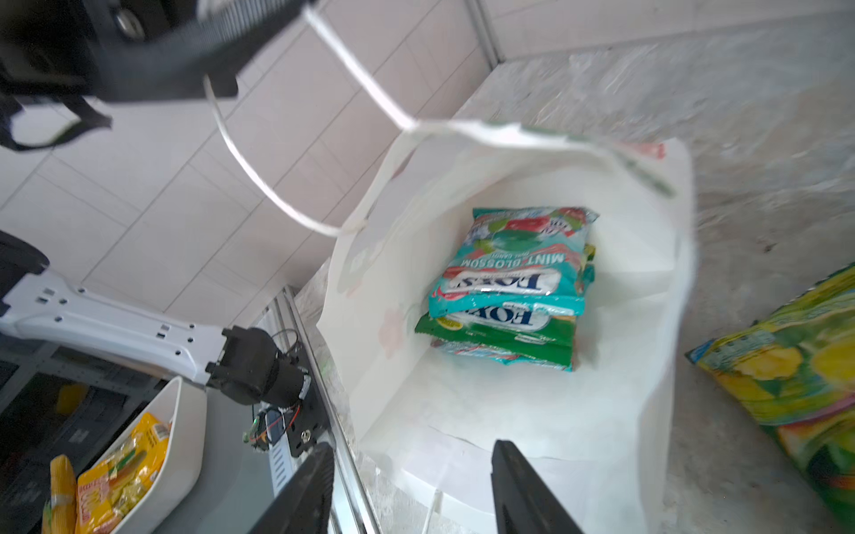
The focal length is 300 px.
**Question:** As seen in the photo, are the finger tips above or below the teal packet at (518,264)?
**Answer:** In the photo, the finger tips are below the teal packet at (518,264).

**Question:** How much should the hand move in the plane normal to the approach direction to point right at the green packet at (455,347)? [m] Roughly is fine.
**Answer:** Move the gripper 0.05 m to the right and 0.10 m down.

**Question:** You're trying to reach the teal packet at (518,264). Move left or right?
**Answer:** Should be right.

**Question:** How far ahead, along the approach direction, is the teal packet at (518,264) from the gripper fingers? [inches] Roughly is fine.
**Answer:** 8 in or so.

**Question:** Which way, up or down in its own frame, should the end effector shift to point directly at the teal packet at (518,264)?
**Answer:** In the tool frame, the vertical direction toward the teal packet at (518,264) is down.

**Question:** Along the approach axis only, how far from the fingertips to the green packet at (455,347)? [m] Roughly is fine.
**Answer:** 0.18 m.

